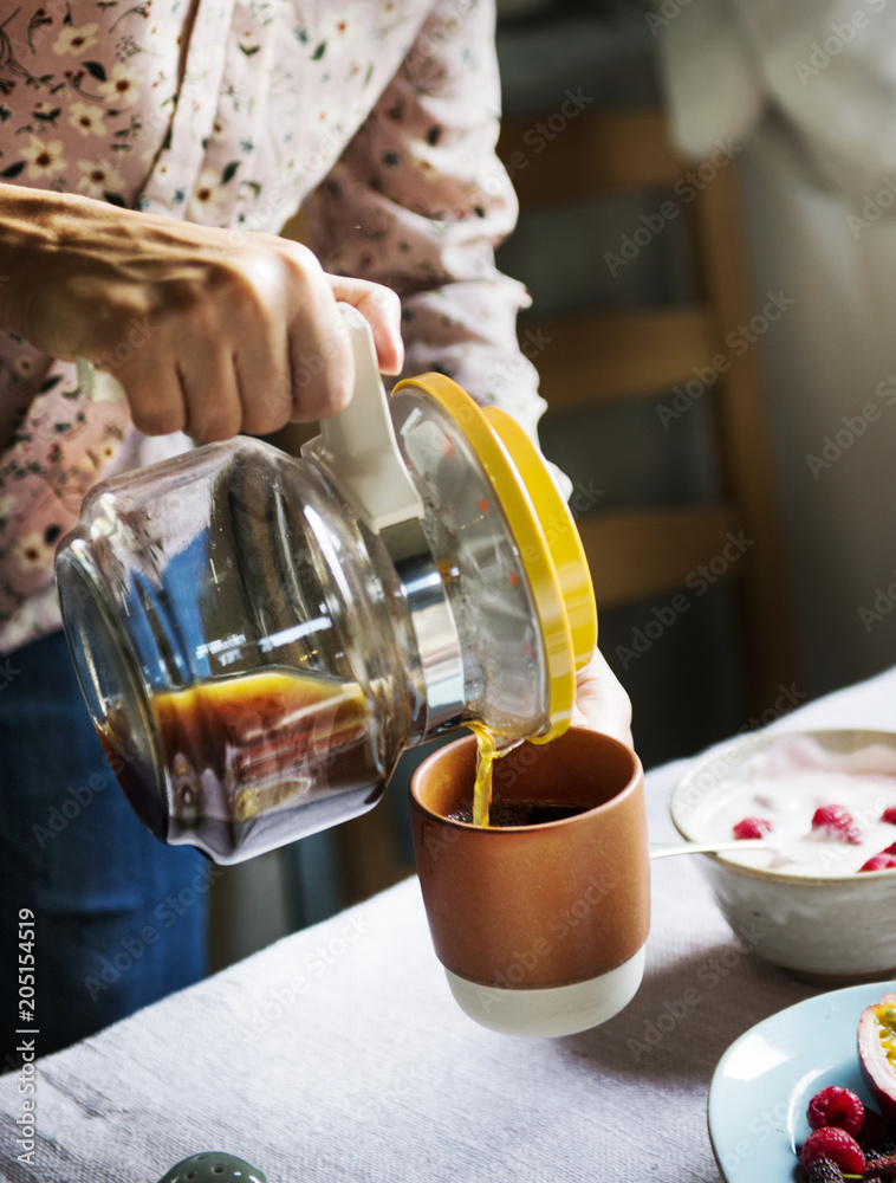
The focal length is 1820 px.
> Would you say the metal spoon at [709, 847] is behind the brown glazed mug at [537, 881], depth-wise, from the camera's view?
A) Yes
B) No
A
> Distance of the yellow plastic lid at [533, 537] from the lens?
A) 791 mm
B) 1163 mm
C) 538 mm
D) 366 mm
C
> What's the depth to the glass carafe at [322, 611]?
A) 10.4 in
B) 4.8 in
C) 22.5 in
C
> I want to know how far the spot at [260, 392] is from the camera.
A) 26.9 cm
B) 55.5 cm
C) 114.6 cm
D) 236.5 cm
B
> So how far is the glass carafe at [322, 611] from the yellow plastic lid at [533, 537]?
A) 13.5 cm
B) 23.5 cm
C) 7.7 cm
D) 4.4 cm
C
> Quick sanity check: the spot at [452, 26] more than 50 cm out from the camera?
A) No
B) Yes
B
